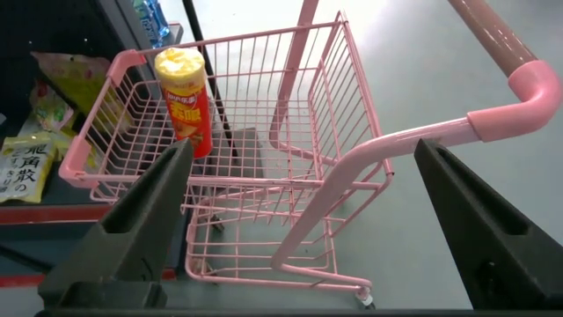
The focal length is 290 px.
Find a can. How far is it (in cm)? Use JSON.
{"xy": [179, 62], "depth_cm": 41.3}
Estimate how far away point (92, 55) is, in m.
0.63
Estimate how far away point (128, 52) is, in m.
0.57
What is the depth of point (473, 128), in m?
0.24
